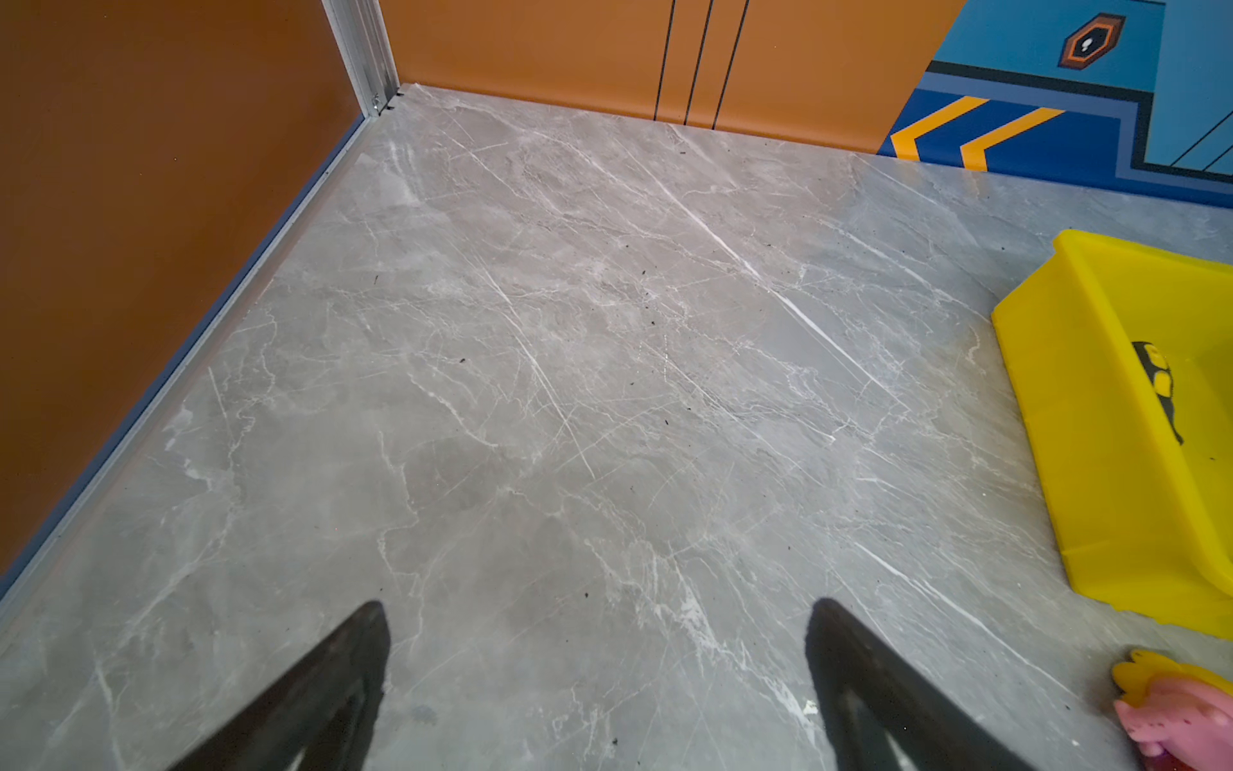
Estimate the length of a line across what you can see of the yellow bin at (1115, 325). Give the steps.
Physical size ≈ 23.9 cm
Opposite edges: (1112, 238), (1112, 605)
Size in the image = 605 − 238 = 367 px
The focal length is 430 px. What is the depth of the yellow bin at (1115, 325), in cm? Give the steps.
Distance from the camera = focal length × physical size / size in the image = 430 × 23.9 / 367 = 28.0 cm
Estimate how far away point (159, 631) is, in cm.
21.7
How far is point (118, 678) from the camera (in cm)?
20.6
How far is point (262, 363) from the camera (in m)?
0.299
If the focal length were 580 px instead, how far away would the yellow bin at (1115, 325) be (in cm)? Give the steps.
Distance from the camera = focal length × physical size / size in the image = 580 × 23.9 / 367 = 37.8 cm
